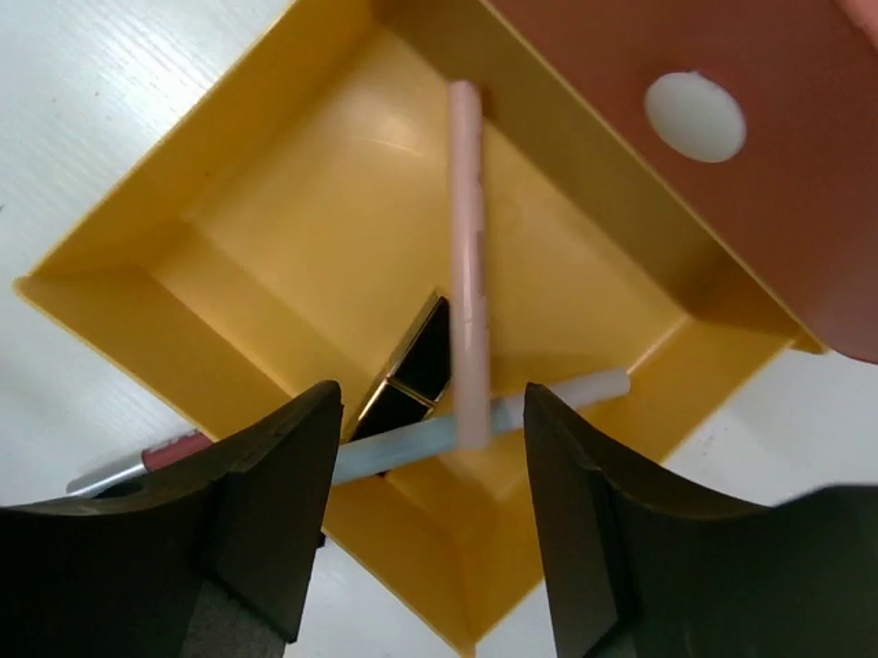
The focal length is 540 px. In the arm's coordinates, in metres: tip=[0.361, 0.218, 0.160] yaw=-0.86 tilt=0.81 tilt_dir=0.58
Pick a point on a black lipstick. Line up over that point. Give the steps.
Black lipstick: pixel (413, 368)
Going straight down, the gripper lands at: (416, 365)
Offset right in the picture: about -0.001 m
Offset up in the picture: about -0.002 m
Picture right, in the arm's axes = (cos(yaw), sin(yaw)) = (cos(-0.86), sin(-0.86)) = (0.652, -0.758)
Picture up, in the arm's axes = (-sin(yaw), cos(yaw)) = (0.758, 0.652)
Move = offset right * picture right + offset up * picture up = -0.001 * (0.652, -0.758) + (-0.002) * (0.758, 0.652) = (-0.002, -0.001) m
Target = tip + move = (0.361, 0.218) + (-0.002, -0.001) = (0.359, 0.217) m
Distance to move = sqrt((-0.002)^2 + (-0.001)^2) = 0.002 m
Already lined up (within 0.02 m)? 0.002 < 0.02, so yes
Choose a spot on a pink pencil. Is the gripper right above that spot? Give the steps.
Pink pencil: pixel (469, 274)
Going straight down, the gripper lands at: (416, 365)
Offset right in the picture: about 0.019 m
Offset up in the picture: about 0.034 m
Picture right, in the arm's axes = (cos(yaw), sin(yaw)) = (cos(-0.86), sin(-0.86)) = (0.652, -0.758)
Picture up, in the arm's axes = (-sin(yaw), cos(yaw)) = (0.758, 0.652)
Move = offset right * picture right + offset up * picture up = 0.019 * (0.652, -0.758) + 0.034 * (0.758, 0.652) = (0.038, 0.008) m
Target = tip + move = (0.361, 0.218) + (0.038, 0.008) = (0.399, 0.226) m
Distance to move = sqrt(0.038^2 + 0.008^2) = 0.039 m
Lined up (within 0.02 m)? 0.039 >= 0.02, so no
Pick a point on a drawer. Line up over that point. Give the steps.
Drawer: pixel (295, 233)
Going straight down, the gripper lands at: (416, 365)
Offset right in the picture: about -0.046 m
Offset up in the picture: about 0.050 m
Picture right, in the arm's axes = (cos(yaw), sin(yaw)) = (cos(-0.86), sin(-0.86)) = (0.652, -0.758)
Picture up, in the arm's axes = (-sin(yaw), cos(yaw)) = (0.758, 0.652)
Move = offset right * picture right + offset up * picture up = -0.046 * (0.652, -0.758) + 0.050 * (0.758, 0.652) = (0.008, 0.067) m
Target = tip + move = (0.361, 0.218) + (0.008, 0.067) = (0.369, 0.285) m
Distance to move = sqrt(0.008^2 + 0.067^2) = 0.067 m
Already lined up (within 0.02 m)? 0.067 >= 0.02, so no
